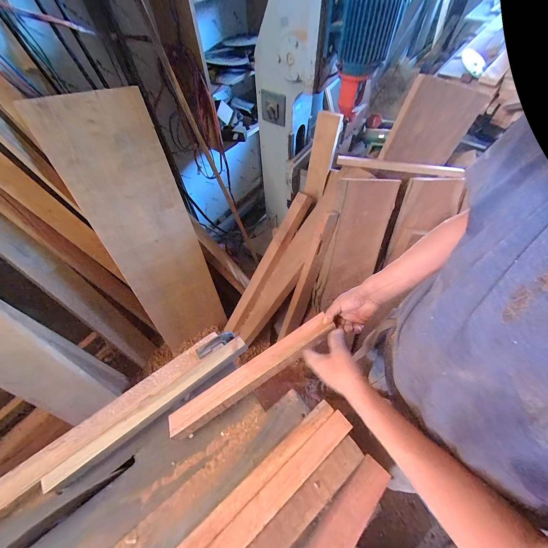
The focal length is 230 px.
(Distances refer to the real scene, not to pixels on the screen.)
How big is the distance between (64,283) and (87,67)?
73.2 cm

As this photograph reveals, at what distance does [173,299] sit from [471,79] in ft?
5.83

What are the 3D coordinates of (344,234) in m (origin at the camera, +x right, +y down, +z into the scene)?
(0.251, -0.140, 0.834)

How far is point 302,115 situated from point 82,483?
53.46 inches

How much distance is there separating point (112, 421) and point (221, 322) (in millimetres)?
696

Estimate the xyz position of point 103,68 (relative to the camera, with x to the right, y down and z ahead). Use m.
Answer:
(-0.613, -0.739, 0.840)

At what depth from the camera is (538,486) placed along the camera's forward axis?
0.20 m

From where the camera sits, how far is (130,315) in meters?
1.10

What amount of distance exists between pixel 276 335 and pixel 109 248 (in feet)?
2.86

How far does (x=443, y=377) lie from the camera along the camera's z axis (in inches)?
10.44

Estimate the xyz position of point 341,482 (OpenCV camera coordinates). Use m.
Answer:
(0.124, 0.383, 0.429)

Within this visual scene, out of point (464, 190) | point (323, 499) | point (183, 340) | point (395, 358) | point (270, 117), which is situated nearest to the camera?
point (395, 358)

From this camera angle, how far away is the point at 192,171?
1.31 meters

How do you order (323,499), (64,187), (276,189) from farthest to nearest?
1. (276,189)
2. (64,187)
3. (323,499)

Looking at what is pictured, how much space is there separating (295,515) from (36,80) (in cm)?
123.3

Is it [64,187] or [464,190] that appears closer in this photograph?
[64,187]

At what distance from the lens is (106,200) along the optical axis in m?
0.76

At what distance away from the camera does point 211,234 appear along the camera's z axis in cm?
148.3

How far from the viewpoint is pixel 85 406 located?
0.95 meters

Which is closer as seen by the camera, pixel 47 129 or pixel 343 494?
pixel 343 494

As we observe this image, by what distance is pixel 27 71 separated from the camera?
2.116ft

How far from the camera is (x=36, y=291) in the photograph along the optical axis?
941 millimetres

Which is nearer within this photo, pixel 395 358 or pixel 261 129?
pixel 395 358
